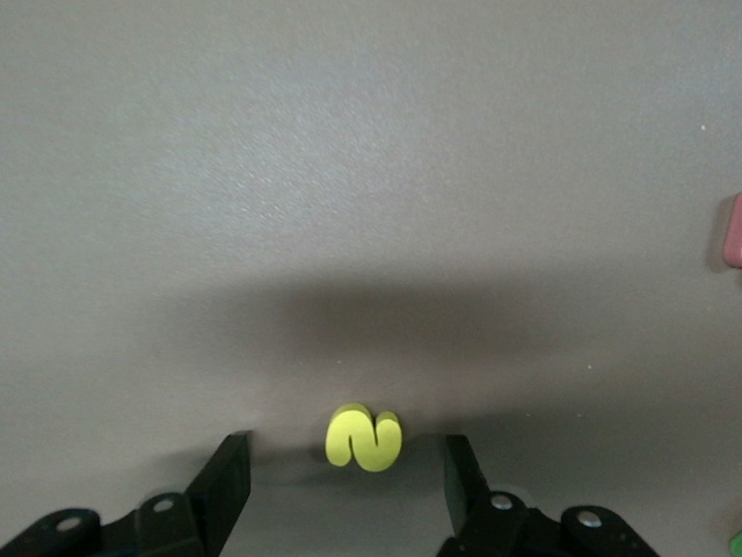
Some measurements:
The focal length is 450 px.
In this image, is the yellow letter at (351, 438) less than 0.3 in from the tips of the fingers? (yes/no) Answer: No
